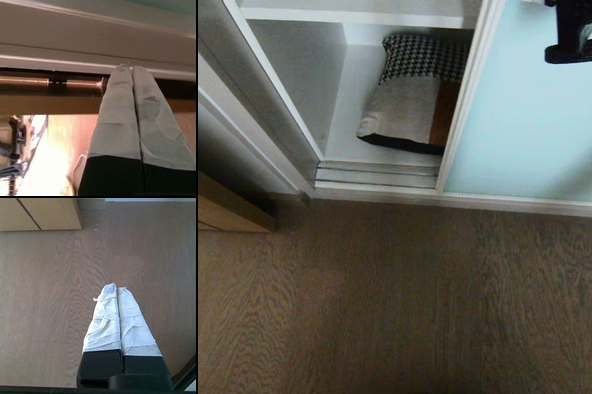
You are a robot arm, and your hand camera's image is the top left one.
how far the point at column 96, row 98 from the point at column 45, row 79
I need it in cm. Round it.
around 14 cm

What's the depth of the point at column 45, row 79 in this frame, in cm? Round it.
around 62 cm

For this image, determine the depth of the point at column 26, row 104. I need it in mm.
around 562 mm

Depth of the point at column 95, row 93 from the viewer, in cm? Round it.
around 66 cm

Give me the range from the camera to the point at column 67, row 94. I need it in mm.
around 621 mm

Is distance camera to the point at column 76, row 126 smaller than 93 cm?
no

